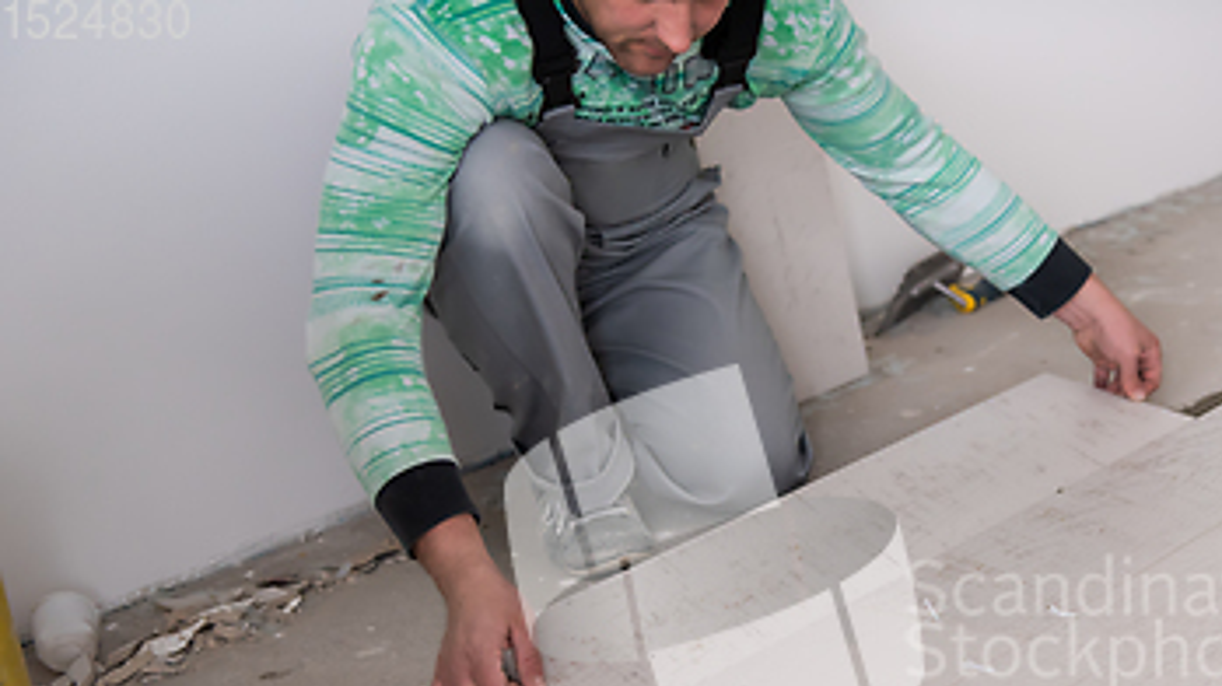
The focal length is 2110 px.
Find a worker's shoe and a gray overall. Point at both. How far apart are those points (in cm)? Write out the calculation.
Worker's shoe: pixel (593, 533), depth ≈ 221.9 cm
Gray overall: pixel (611, 306), depth ≈ 237.3 cm
Difference across the image ≈ 26.0 cm
Depth difference = 237.3 - 221.9 = 15.4 cm
Distance = √(difference across the image² + depth difference²) = √(26.0² + 15.4²) = 30.2 cm
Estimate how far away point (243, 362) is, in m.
2.39
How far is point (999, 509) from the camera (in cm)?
213.4
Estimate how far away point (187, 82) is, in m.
2.27
